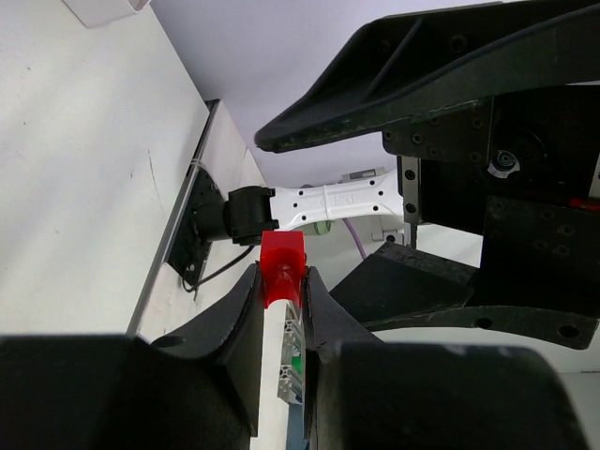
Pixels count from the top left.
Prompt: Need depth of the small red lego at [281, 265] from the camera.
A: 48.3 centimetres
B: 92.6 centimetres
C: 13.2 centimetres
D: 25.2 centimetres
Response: C

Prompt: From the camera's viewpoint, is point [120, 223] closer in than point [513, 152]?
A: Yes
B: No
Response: B

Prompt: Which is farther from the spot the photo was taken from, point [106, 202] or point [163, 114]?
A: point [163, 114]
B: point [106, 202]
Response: A

